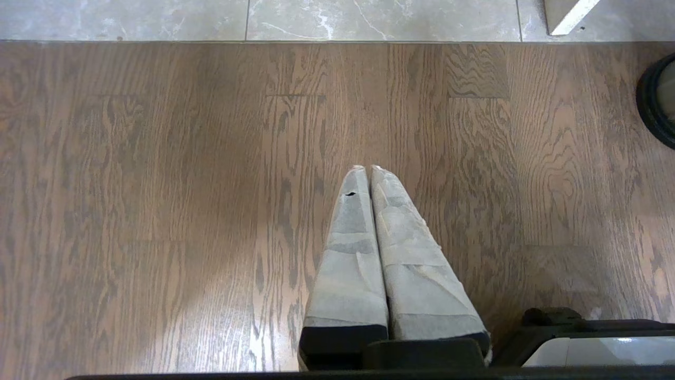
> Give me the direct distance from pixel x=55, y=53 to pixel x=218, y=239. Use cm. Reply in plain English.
Close to 58.0 centimeters.
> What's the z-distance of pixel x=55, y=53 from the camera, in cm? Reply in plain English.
I'd estimate 76.4 centimeters.
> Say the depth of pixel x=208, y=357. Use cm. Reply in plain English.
It's 62.8 centimeters away.
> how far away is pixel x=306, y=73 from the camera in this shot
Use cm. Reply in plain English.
Estimated at 74.7 centimeters.
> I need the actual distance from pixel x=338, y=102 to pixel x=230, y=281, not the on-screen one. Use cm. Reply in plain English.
They're about 42.4 centimeters apart.
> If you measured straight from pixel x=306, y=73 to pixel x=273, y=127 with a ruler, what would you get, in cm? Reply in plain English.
About 14.3 centimeters, straight-line.
